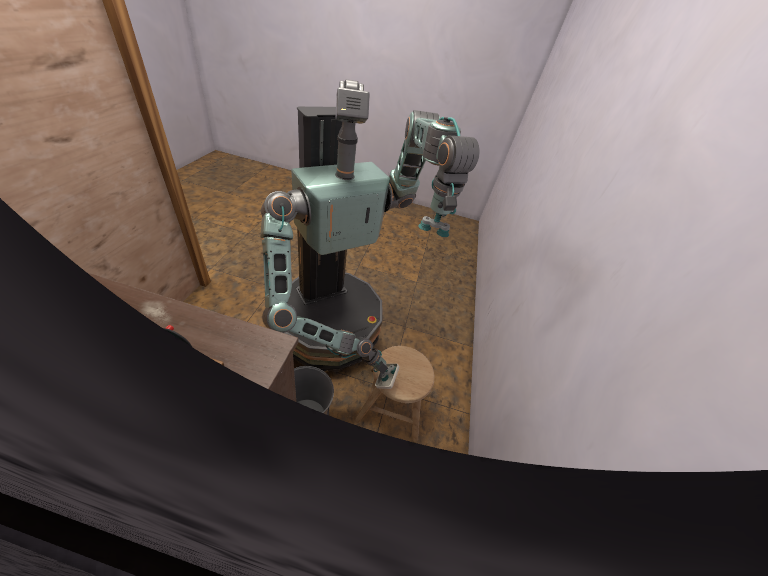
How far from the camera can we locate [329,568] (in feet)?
0.244

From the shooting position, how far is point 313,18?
2.342 m

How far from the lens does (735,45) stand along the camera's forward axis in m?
0.626

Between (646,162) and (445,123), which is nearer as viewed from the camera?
(445,123)

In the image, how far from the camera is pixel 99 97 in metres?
1.108

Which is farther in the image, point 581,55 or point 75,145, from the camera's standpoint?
point 581,55

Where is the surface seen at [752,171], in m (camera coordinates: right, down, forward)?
(0.608, -0.192, 0.518)

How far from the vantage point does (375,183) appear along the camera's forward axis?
3.721 feet

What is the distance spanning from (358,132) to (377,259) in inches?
49.26

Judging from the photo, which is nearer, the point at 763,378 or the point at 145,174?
the point at 763,378

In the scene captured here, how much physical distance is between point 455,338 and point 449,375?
27.7 centimetres

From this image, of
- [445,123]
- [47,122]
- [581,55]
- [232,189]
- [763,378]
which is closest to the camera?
[763,378]

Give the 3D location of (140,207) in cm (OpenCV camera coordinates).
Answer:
(-107.7, -35.6, 138.8)

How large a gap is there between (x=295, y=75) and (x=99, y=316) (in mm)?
3236

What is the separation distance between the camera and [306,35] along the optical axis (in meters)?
2.421

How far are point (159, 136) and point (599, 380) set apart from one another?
5.898 feet

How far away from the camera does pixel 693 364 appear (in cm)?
52.3

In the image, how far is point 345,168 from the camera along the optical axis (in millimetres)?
1068

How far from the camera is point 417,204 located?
10.203 ft

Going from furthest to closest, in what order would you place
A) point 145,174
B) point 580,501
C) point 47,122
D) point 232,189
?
point 232,189
point 145,174
point 47,122
point 580,501

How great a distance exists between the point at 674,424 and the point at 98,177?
5.942ft

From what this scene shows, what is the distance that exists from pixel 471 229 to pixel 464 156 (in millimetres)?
2410

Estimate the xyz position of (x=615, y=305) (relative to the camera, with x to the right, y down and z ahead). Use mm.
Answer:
(557, 42, 755)
